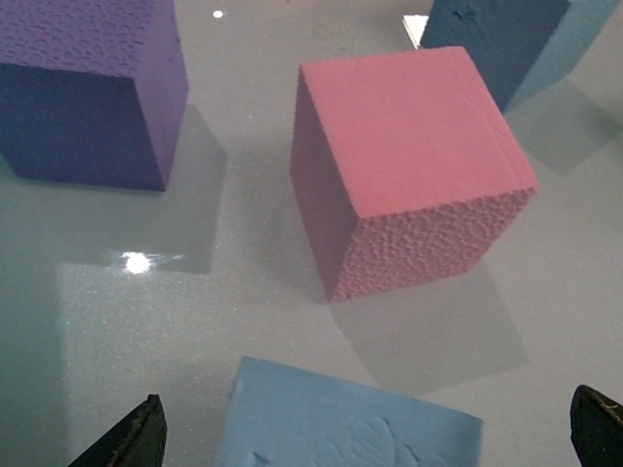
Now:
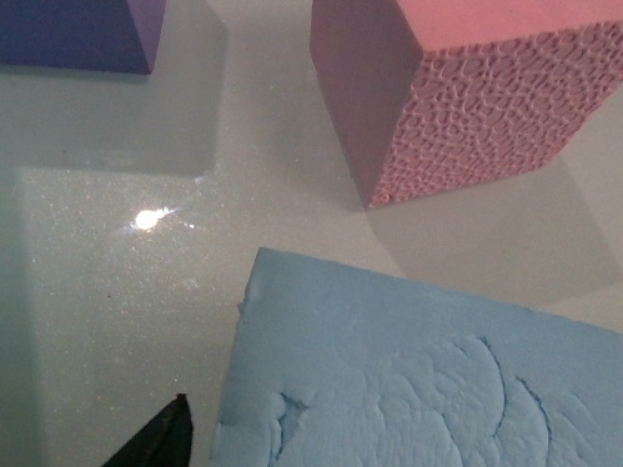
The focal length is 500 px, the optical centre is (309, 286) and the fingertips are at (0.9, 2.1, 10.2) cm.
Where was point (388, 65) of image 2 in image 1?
[339, 215]
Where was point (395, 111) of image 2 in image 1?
[344, 247]
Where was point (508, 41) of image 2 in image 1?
[417, 210]
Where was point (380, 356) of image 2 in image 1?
[318, 429]
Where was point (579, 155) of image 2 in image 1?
[498, 259]
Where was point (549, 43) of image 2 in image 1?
[447, 209]
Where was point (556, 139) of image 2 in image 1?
[471, 256]
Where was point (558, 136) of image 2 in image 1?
[473, 254]
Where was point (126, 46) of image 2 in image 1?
[148, 172]
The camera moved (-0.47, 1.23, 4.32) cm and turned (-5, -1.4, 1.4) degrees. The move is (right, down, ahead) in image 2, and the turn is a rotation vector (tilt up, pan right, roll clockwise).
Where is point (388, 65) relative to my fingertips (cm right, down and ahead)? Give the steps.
Same point in image 1: (339, 215)
Lens distortion: small
Corrected for the turn = (339, 215) rotated by (5, 1.4, -1.4) degrees = (350, 169)
Shift in y = 169 − 65 = 104 px
Pixels from centre = 169 − 286 = -117 px
Depth = (focal length × move down − pixels from centre × move ahead) / shift = (500 × 1.23 − (-117) × 4.32) / 104 = (615 − (-505.44)) / 104 = 1120.44 / 104 = 10.8 cm
Right of the camera = (x − centre x) × depth / focal length = (388 − 309) × 10.8 / 500 = 1.7 cm
Down from the camera = (y − centre y) × depth / focal length = (65 − 286) × 10.8 / 500 = -4.8 cm
From the fingertips = (right, down, depth) − fingertips = (1.7, -4.8, 10.8) − (0.9, 2.1, 10.2) = (0.8, -6.9, 0.6) cm
Would closing now pinch that exact spot? no
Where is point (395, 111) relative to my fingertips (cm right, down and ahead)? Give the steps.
Same point in image 1: (344, 247)
Lens distortion: small
Corrected for the turn = (344, 247) rotated by (5, 1.4, -1.4) degrees = (355, 202)
Shift in y = 202 − 111 = 91 px
Pixels from centre = 202 − 286 = -84 px
Depth = (focal length × move down − pixels from centre × move ahead) / shift = (500 × 1.23 − (-84) × 4.32) / 91 = (615 − (-362.88)) / 91 = 977.88 / 91 = 10.7 cm
Right of the camera = (x − centre x) × depth / focal length = (395 − 309) × 10.7 / 500 = 1.8 cm
Down from the camera = (y − centre y) × depth / focal length = (111 − 286) × 10.7 / 500 = -3.7 cm
From the fingertips = (right, down, depth) − fingertips = (1.8, -3.7, 10.7) − (0.9, 2.1, 10.2) = (0.9, -5.8, 0.5) cm
Would closing now pinch that exact spot? no
